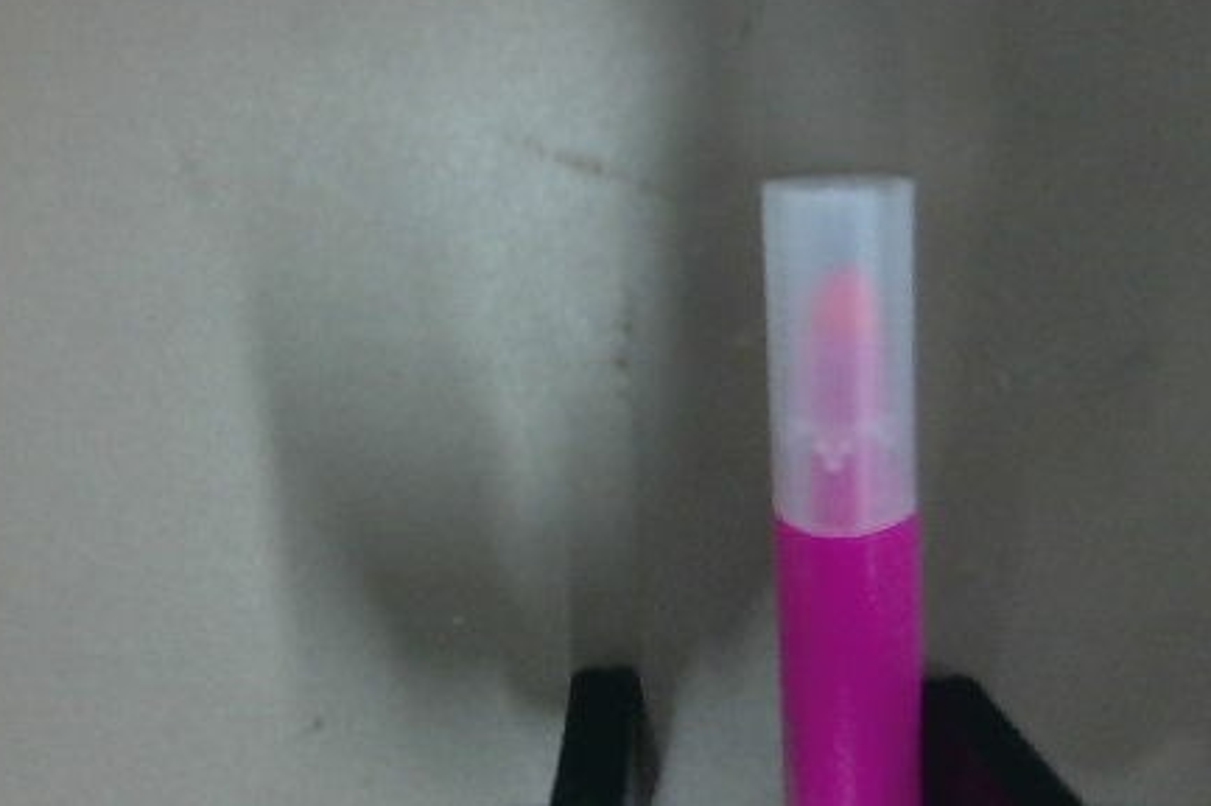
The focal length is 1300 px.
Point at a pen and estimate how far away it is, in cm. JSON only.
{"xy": [834, 230], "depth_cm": 13.7}
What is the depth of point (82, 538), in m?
0.153
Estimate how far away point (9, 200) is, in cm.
14.5
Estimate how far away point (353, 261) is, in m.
0.145
